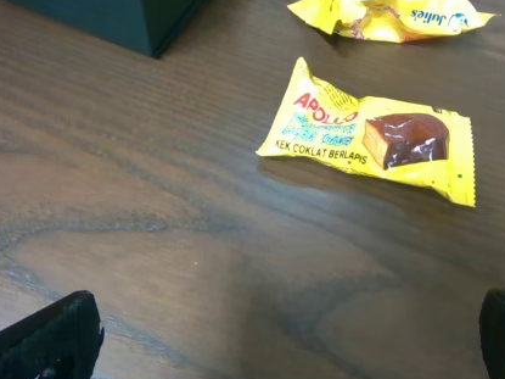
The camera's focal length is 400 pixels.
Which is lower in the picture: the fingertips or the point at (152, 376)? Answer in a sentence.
The point at (152, 376) is lower in the picture.
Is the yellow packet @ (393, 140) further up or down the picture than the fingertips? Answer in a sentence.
In the picture, the yellow packet @ (393, 140) appears further up.
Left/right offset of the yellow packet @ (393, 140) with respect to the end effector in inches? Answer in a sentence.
Compared with the fingertips, the yellow packet @ (393, 140) sits off to the side by 2.1 inches to the right.
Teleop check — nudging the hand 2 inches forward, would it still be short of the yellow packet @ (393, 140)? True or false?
True
